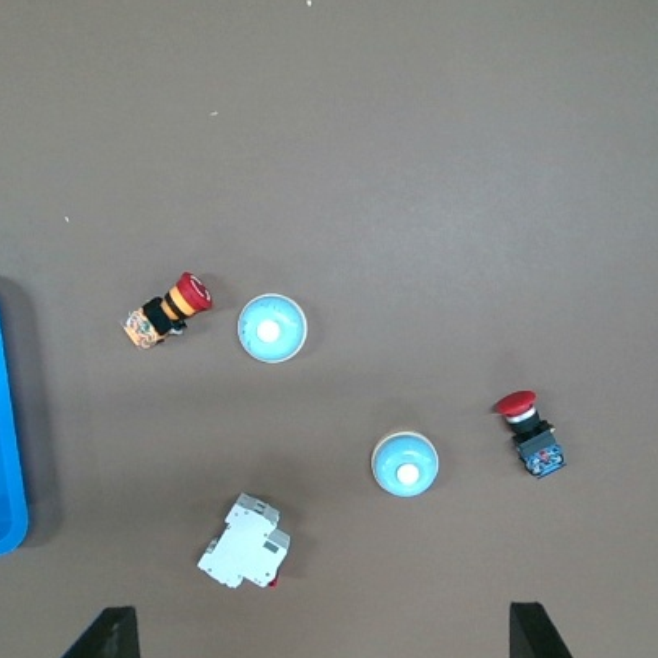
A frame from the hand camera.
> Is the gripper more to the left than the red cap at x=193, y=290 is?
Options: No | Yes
No
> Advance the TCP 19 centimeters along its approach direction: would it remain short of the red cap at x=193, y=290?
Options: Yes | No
Yes
